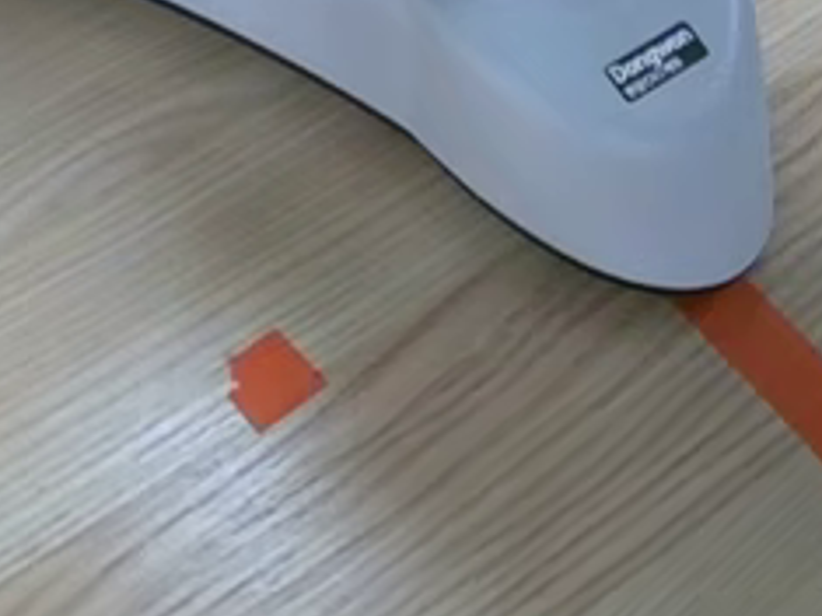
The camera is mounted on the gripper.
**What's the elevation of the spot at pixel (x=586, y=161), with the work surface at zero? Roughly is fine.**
Its height is 45 mm.

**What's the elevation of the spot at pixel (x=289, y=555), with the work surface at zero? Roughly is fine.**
Its height is 0 mm.

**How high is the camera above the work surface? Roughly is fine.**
It's 298 mm up.

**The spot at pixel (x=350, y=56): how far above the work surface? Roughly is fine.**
Its height is 37 mm.

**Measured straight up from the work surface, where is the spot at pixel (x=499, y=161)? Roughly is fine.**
Its height is 38 mm.

